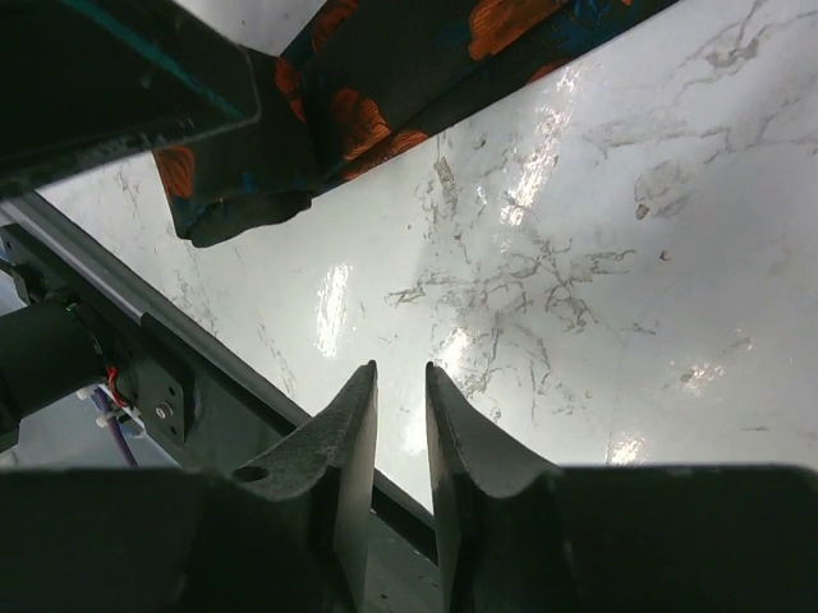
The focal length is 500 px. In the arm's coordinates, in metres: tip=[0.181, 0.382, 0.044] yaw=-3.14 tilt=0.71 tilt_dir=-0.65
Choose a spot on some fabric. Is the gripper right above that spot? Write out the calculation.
Fabric: at (378, 75)
Where the gripper would land: (453, 333)
Offset right in the image: about -0.017 m
Offset up in the image: about 0.081 m
Image right, in the arm's axes = (cos(yaw), sin(yaw)) = (cos(-3.14), sin(-3.14)) = (-1.000, -0.002)
Image up, in the arm's axes = (-sin(yaw), cos(yaw)) = (0.002, -1.000)
Move = offset right * image right + offset up * image up = -0.017 * (-1.000, -0.002) + 0.081 * (0.002, -1.000) = (0.017, -0.081) m
Target = tip + move = (0.181, 0.382) + (0.017, -0.081) = (0.198, 0.301) m
Distance to move = sqrt(0.017^2 + (-0.081)^2) = 0.083 m
Lined up (within 0.02 m)? 0.083 >= 0.02, so no
